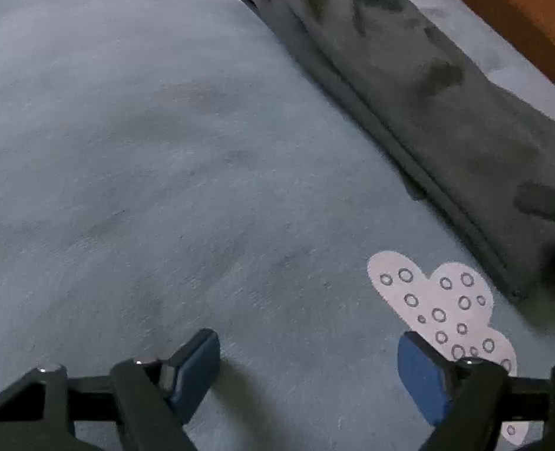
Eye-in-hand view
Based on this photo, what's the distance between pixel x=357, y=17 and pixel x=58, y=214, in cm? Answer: 26.8
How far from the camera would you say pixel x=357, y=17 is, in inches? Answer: 12.5
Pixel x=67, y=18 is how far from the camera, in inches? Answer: 9.2
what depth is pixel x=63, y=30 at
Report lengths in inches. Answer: 9.0
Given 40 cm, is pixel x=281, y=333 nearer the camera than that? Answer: yes
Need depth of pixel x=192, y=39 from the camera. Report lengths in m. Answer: 0.265
